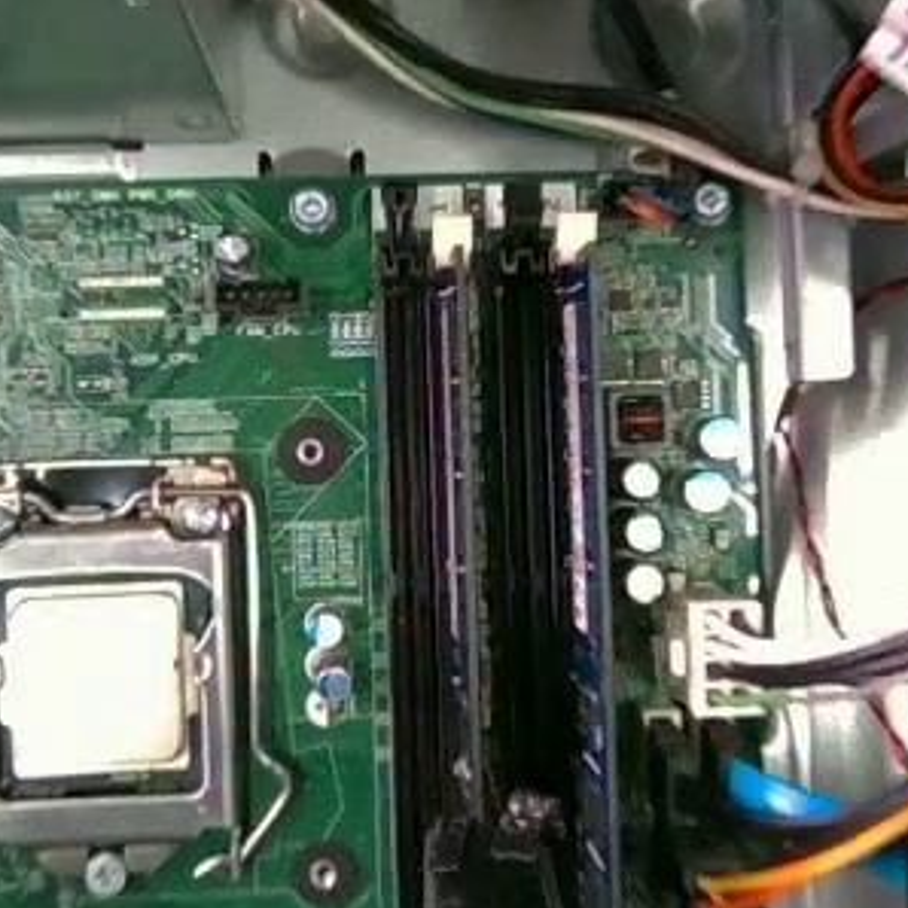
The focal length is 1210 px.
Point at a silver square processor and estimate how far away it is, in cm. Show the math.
Location: (95, 702)
Opposite edges: (94, 583), (94, 775)
Apparent size = 775 - 583 = 192 px
Actual size ~ 3.3 cm
Distance = focal length * actual size / apparent size = 1210 * 3.3 / 192 = 20.8 cm
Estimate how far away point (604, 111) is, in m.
0.217
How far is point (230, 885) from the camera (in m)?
0.213
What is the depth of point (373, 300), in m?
0.219
